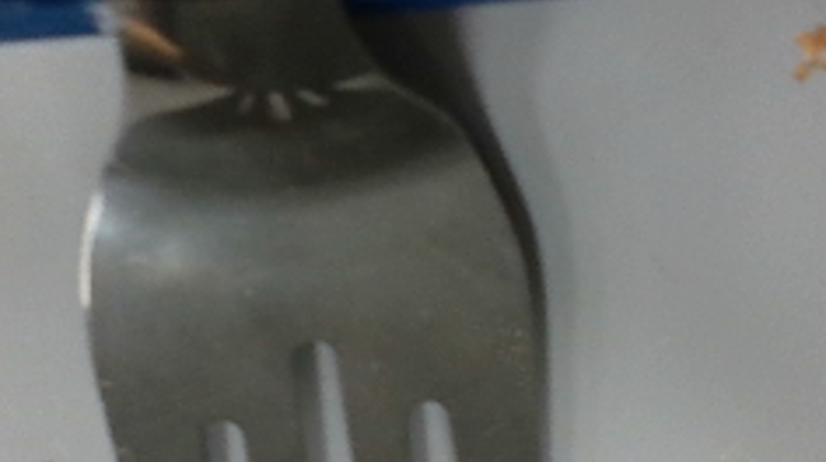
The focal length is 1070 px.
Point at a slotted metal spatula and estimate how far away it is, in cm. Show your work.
Pixel: (295, 215)
Opposite edges: (92, 334), (537, 329)
Span in the image = sqrt((537 - 92)**2 + (334 - 329)**2) = 445 px
Physical span ~ 4.2 cm
Distance = focal length * physical span / span in the image = 1070 * 4.2 / 445 = 10.1 cm
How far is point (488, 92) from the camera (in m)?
0.096
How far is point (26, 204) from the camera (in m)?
0.101
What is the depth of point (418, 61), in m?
0.095
